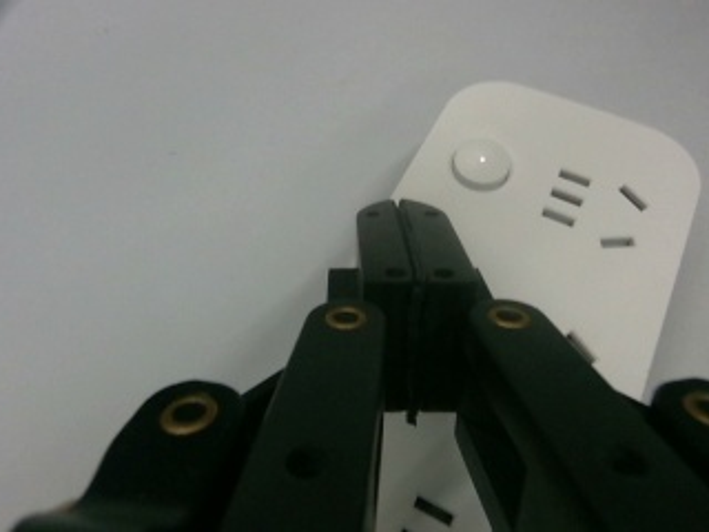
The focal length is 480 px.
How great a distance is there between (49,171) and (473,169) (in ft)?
0.487

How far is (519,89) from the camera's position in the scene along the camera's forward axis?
138 millimetres

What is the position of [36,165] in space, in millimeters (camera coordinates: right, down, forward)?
(-115, -36, 175)

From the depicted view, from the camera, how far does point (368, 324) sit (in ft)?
0.247

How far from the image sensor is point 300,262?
0.490 feet

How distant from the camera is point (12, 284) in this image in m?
0.152

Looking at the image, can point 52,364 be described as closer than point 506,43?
Yes

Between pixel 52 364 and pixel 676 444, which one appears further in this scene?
pixel 52 364

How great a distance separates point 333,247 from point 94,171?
9.2 cm

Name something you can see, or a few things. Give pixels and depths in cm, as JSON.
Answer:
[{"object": "strip", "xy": [603, 267], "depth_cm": 11.0}]

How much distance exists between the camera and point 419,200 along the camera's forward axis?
121 mm

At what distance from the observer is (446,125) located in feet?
0.433

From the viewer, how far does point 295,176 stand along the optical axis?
16.5cm

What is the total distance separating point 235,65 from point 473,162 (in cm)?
11.7

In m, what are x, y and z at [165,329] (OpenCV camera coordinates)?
(-0.056, 0.019, 0.142)

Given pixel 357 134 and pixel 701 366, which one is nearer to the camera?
pixel 701 366

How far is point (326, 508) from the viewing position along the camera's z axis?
0.150 ft

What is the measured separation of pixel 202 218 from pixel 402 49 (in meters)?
0.103
